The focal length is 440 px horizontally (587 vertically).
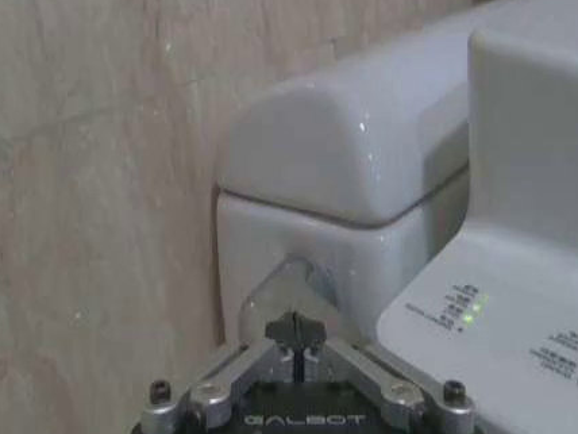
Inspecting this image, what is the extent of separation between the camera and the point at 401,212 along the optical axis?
0.923ft

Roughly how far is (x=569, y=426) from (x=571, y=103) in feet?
0.373

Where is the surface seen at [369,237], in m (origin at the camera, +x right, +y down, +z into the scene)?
(0.049, 0.009, 0.276)

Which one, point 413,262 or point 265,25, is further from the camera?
point 265,25

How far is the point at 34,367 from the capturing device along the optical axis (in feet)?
0.832

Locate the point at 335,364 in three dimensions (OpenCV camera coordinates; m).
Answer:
(0.016, 0.041, 0.164)

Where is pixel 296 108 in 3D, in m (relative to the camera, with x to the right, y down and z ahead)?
(0.004, -0.055, 0.293)

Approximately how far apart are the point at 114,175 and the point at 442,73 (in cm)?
23.9

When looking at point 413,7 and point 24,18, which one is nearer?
point 24,18

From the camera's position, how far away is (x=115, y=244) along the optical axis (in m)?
0.284

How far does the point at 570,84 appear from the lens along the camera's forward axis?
8.35 inches

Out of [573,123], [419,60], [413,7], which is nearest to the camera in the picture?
[573,123]

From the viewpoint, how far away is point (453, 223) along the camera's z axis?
12.55 inches

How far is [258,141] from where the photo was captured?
31.0 cm

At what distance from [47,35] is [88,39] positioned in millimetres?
24

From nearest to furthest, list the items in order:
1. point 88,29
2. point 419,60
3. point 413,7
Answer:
1. point 88,29
2. point 419,60
3. point 413,7

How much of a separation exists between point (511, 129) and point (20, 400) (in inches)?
11.66

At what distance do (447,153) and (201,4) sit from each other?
19.7cm

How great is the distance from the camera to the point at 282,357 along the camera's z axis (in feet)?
0.551

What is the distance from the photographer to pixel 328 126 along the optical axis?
281 mm

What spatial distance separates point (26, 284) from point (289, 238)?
161 millimetres

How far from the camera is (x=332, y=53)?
0.429 m

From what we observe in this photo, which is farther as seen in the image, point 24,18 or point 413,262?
point 413,262
